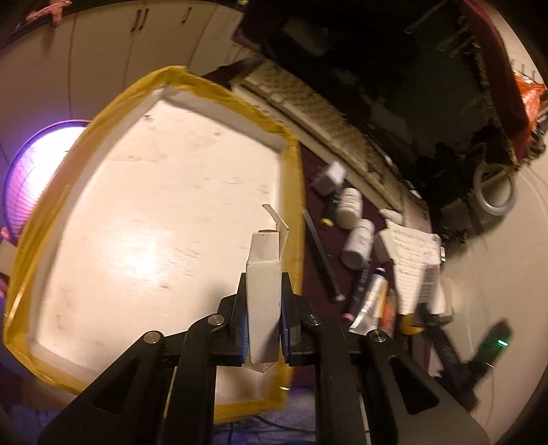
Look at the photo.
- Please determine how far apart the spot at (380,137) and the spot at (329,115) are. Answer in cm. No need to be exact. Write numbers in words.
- Fifteen centimetres.
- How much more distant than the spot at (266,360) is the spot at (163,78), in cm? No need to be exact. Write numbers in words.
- Seven centimetres.
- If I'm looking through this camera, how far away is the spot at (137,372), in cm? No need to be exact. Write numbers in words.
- Four centimetres.
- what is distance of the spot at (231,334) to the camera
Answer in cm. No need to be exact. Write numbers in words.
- Seven centimetres.
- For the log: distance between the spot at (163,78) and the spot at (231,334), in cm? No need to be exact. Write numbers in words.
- Twenty-three centimetres.
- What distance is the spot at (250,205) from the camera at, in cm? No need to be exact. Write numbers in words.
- Twenty-one centimetres.
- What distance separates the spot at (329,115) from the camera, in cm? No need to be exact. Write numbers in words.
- Thirty-six centimetres.
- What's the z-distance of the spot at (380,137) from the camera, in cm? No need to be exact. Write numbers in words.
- Forty-one centimetres.
